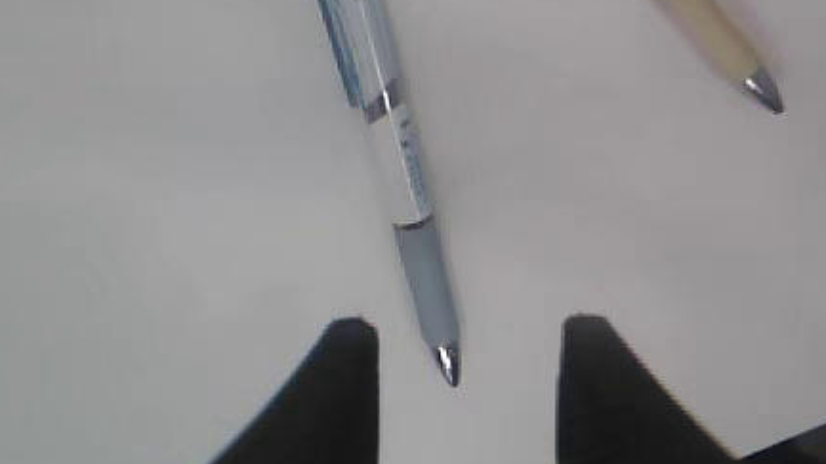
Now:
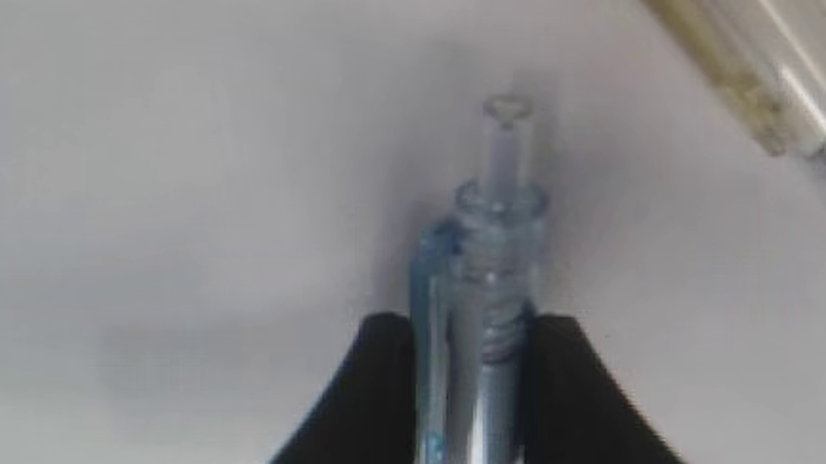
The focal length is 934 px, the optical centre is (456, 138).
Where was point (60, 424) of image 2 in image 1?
[255, 73]
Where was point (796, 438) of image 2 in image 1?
[613, 77]
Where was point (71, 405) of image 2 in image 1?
[261, 61]
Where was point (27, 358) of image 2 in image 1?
[242, 34]
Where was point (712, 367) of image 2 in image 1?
[567, 36]
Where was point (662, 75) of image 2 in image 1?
out of view
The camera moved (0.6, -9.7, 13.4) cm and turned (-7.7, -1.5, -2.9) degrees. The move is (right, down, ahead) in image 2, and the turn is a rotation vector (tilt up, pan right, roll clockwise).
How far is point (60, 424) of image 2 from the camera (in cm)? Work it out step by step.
Match in image 1: (255, 73)
Lens distortion: small
Corrected for the turn = (255, 73) rotated by (7.7, 1.5, 2.9) degrees = (284, -64)
Parallax in y = -64 − 424 = -488 px
Pixels from centre = -64 − 138 = -202 px
Depth = (focal length × move down − pixels from centre × move ahead) / parallax = (934 × (-9.7) − (-202) × 13.4) / (-488) = (-9059.8 − (-2706.8)) / (-488) = -6353 / (-488) = 13.0 cm
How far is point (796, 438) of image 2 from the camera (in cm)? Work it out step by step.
Match in image 1: (613, 77)
Lens distortion: small
Corrected for the turn = (613, 77) rotated by (7.7, 1.5, 2.9) degrees = (647, -43)
Parallax in y = -43 − 438 = -481 px
Pixels from centre = -43 − 138 = -181 px
Depth = (focal length × move down − pixels from centre × move ahead) / parallax = (934 × (-9.7) − (-181) × 13.4) / (-481) = (-9059.8 − (-2425.4)) / (-481) = -6634.4 / (-481) = 13.8 cm
